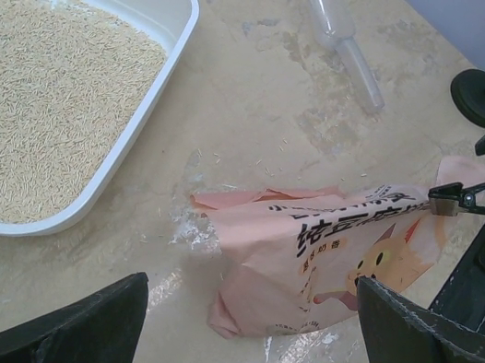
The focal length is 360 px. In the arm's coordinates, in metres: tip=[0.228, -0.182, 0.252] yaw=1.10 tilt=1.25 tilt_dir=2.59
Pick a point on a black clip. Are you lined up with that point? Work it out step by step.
Black clip: at (451, 200)
Where the gripper would land if lowered vertically: (204, 338)
Offset right in the image ~ 0.153 m
Offset up in the image ~ 0.080 m
Image right, in the arm's axes = (cos(yaw), sin(yaw)) = (cos(1.10), sin(1.10)) = (0.454, 0.891)
Image up, in the arm's axes = (-sin(yaw), cos(yaw)) = (-0.891, 0.454)
Move = offset right * image right + offset up * image up = 0.153 * (0.454, 0.891) + 0.080 * (-0.891, 0.454) = (-0.002, 0.173) m
Goal = tip + move = (0.228, -0.182) + (-0.002, 0.173) = (0.226, -0.009) m
Distance to move = sqrt((-0.002)**2 + 0.173**2) = 0.173 m
Lined up (within 0.02 m)? 0.173 >= 0.02, so no
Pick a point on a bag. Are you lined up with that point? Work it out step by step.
Bag: at (301, 246)
Where the gripper would land if lowered vertically: (204, 338)
Offset right in the image ~ 0.046 m
Offset up in the image ~ 0.044 m
Image right, in the arm's axes = (cos(yaw), sin(yaw)) = (cos(1.10), sin(1.10)) = (0.454, 0.891)
Image up, in the arm's axes = (-sin(yaw), cos(yaw)) = (-0.891, 0.454)
Move = offset right * image right + offset up * image up = 0.046 * (0.454, 0.891) + 0.044 * (-0.891, 0.454) = (-0.018, 0.061) m
Goal = tip + move = (0.228, -0.182) + (-0.018, 0.061) = (0.210, -0.121) m
Distance to move = sqrt((-0.018)**2 + 0.061**2) = 0.064 m
Lined up (within 0.02 m)? 0.064 >= 0.02, so no
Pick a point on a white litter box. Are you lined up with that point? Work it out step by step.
White litter box: at (168, 20)
Where the gripper would land if lowered vertically: (204, 338)
Offset right in the image ~ -0.077 m
Offset up in the image ~ 0.380 m
Image right, in the arm's axes = (cos(yaw), sin(yaw)) = (cos(1.10), sin(1.10)) = (0.454, 0.891)
Image up, in the arm's axes = (-sin(yaw), cos(yaw)) = (-0.891, 0.454)
Move = offset right * image right + offset up * image up = -0.077 * (0.454, 0.891) + 0.380 * (-0.891, 0.454) = (-0.374, 0.104) m
Goal = tip + move = (0.228, -0.182) + (-0.374, 0.104) = (-0.146, -0.078) m
Distance to move = sqrt((-0.374)**2 + 0.104**2) = 0.388 m
Lined up (within 0.02 m)? 0.388 >= 0.02, so no
